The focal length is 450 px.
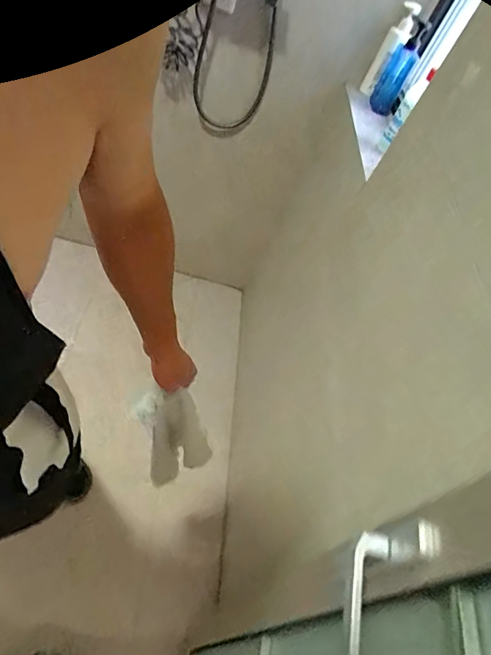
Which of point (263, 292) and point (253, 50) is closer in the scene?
point (253, 50)

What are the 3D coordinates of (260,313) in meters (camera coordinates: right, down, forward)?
(0.057, -0.054, 1.718)

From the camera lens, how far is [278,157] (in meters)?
1.352

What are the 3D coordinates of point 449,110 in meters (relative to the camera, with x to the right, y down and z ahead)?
(0.329, -0.350, 0.728)

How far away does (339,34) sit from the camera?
1.130m

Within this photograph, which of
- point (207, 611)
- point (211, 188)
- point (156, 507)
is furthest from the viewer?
point (211, 188)

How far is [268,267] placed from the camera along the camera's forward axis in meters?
1.686

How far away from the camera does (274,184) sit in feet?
4.551

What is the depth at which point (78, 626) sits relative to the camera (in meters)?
1.145

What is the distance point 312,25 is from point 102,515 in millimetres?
1457

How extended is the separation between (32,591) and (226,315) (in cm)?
113.6

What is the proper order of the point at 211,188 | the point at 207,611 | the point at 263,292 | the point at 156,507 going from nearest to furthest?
the point at 207,611 → the point at 156,507 → the point at 211,188 → the point at 263,292

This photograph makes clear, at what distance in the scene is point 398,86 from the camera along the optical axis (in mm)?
1190

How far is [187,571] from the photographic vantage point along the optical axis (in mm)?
1256

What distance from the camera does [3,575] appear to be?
3.823ft

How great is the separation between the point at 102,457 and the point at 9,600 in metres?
0.421

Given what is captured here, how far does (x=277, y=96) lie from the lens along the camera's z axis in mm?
1303

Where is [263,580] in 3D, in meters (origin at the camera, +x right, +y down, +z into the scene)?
(0.045, 0.633, 1.131)

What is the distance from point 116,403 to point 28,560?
0.497 metres

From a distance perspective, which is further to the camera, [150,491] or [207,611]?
[150,491]

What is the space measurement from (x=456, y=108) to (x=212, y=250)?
1.353 metres

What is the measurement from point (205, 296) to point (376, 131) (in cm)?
100.5

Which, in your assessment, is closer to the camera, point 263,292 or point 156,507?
point 156,507
